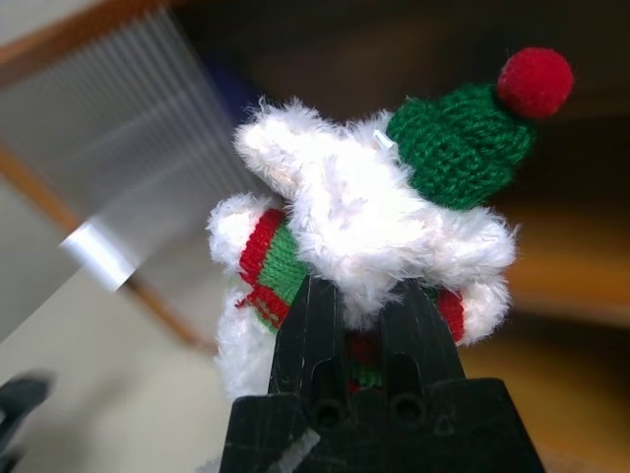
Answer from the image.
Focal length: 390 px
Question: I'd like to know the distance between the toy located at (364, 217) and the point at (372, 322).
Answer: About 0.025m.

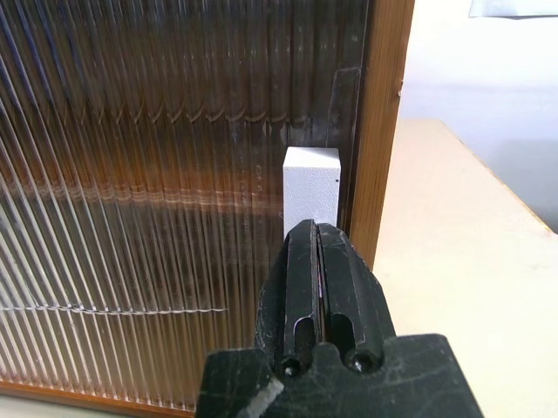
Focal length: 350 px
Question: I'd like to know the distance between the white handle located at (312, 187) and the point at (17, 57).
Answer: About 0.120m.

